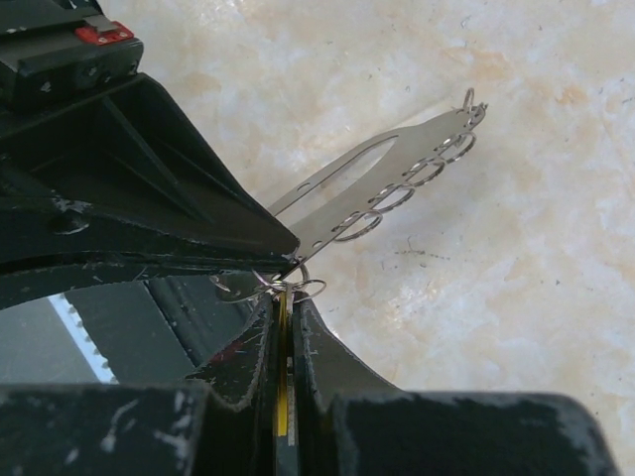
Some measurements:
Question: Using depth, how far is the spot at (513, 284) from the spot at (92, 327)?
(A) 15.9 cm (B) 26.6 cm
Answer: (B) 26.6 cm

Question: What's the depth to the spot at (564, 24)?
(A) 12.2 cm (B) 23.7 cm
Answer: (B) 23.7 cm

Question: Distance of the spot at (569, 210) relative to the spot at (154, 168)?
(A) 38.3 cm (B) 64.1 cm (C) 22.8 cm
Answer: (C) 22.8 cm

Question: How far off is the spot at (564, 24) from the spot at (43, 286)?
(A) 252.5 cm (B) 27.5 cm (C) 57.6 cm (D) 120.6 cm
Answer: (B) 27.5 cm

